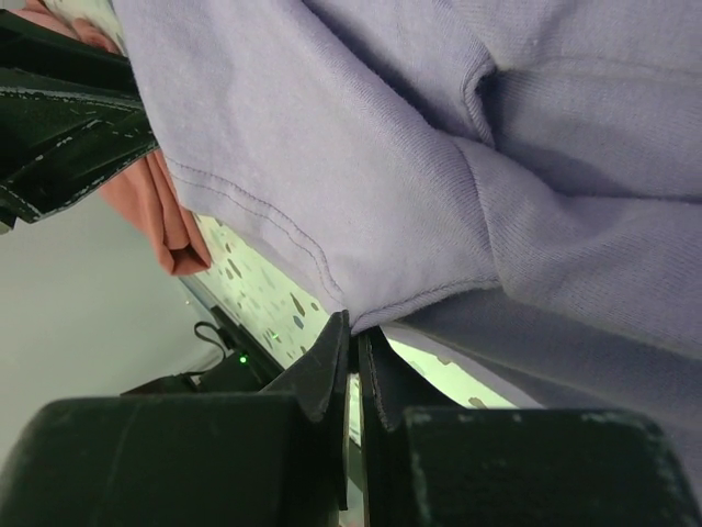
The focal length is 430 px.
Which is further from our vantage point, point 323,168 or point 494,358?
point 323,168

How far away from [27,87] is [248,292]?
0.24 meters

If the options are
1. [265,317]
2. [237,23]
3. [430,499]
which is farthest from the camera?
[265,317]

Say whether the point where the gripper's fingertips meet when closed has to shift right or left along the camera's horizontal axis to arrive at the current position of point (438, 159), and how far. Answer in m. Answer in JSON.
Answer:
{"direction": "right", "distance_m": 0.017}

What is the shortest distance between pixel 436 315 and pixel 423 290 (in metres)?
0.01

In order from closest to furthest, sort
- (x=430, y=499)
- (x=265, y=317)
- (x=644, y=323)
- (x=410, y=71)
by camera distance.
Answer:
(x=430, y=499) < (x=644, y=323) < (x=410, y=71) < (x=265, y=317)

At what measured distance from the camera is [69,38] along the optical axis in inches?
7.68

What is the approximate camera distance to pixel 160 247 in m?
0.39

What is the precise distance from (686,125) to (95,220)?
0.67m

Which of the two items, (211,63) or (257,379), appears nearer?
(211,63)

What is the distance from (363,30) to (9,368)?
73.2cm

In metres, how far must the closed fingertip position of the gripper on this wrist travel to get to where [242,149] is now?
0.08

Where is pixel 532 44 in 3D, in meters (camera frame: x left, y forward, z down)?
(-0.030, 0.074, -0.039)

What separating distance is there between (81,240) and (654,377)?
2.209ft

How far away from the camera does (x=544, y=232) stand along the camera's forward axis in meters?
0.08

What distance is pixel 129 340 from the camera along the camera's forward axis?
71.4 centimetres

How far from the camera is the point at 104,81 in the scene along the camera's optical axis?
20.2 cm

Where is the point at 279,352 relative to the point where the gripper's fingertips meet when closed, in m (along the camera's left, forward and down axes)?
(0.079, 0.281, 0.064)

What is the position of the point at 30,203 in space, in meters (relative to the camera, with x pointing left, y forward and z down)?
(0.148, 0.191, -0.030)

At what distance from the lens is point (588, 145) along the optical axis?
0.08 m

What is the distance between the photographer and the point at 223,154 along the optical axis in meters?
0.17

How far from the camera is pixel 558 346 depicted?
0.10m

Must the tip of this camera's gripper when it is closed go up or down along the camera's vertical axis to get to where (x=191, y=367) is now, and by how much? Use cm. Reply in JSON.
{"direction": "down", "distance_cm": 16.3}

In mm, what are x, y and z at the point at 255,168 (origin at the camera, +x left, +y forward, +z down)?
(40, 164, -39)

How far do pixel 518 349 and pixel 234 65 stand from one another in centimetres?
12.5

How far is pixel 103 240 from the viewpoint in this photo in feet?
2.00

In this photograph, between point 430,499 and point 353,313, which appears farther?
point 353,313
